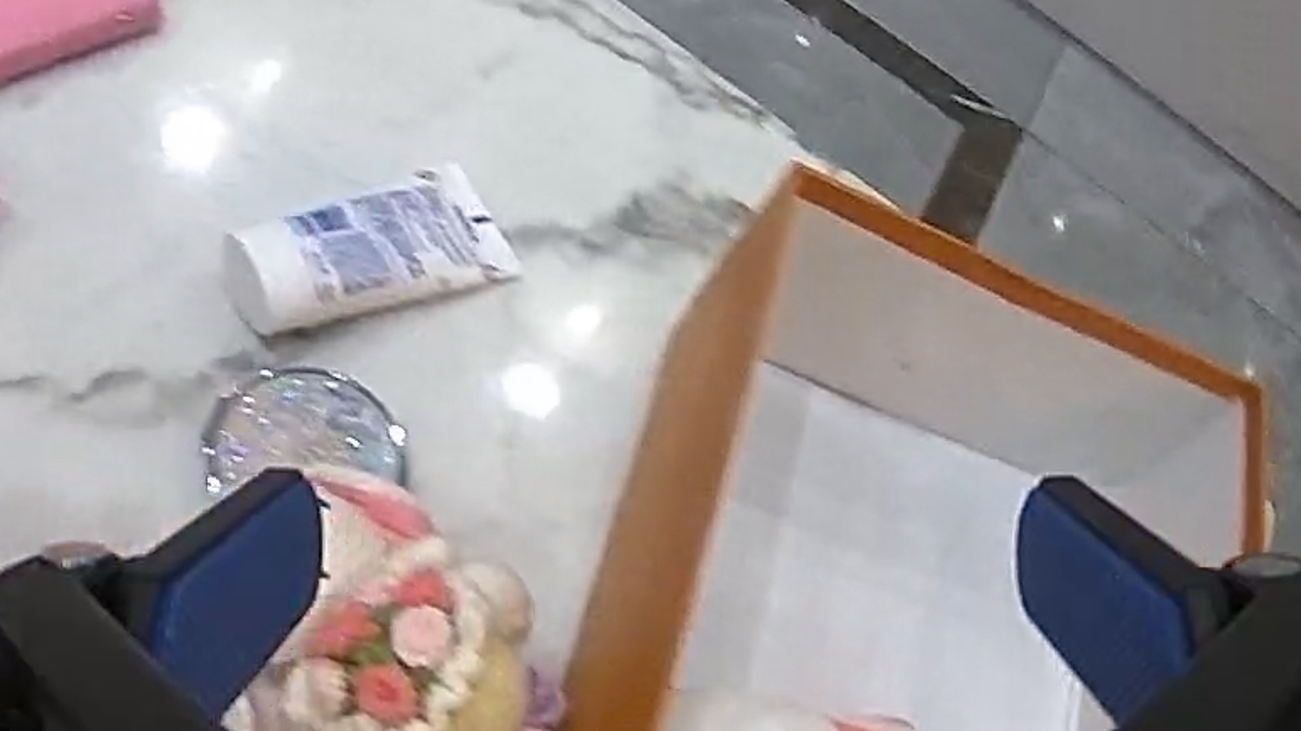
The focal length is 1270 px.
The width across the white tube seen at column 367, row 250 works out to 47 mm.
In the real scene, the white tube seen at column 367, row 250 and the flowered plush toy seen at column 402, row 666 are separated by 179 mm, point to point.
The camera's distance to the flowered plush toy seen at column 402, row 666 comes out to 320 mm.
